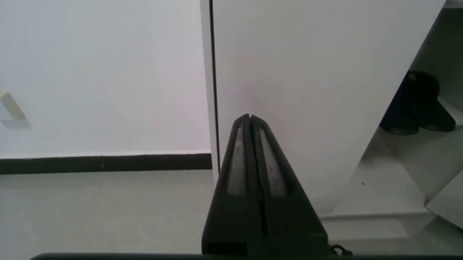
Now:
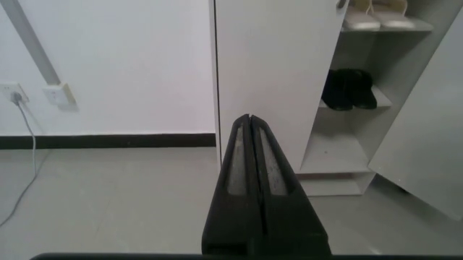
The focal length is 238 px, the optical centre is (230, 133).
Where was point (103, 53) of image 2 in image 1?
[52, 51]
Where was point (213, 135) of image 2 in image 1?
[209, 155]
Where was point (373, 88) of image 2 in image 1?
[439, 100]
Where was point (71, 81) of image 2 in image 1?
[16, 91]
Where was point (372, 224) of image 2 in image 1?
out of view
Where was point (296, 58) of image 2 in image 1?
[352, 54]
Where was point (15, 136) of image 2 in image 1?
out of view
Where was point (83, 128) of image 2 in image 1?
[40, 149]
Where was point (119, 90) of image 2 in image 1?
[82, 101]
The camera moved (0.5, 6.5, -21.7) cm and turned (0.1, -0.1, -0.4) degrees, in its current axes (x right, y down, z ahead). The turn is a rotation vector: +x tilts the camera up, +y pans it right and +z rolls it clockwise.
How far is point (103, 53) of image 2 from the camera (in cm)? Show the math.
Same point in image 1: (52, 51)
Lens distortion: small
With the camera's turn undone = (52, 51) rotated by (-0.1, 0.1, 0.4) degrees = (53, 50)
Shift in x = 53 - 103 = -50 px
Pixels from centre = 53 - 230 = -177 px
Depth = (focal length * move right - pixels from centre * move ahead) / shift = (238 * 0.5 - (-177) * (-21.7)) / (-50) = (119 - 3840.9) / (-50) = -3721.9 / (-50) = 74.4 cm
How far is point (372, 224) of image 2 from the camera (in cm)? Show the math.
Same point in image 1: out of view, so can't triangulate
Depth ~ 76.5 cm
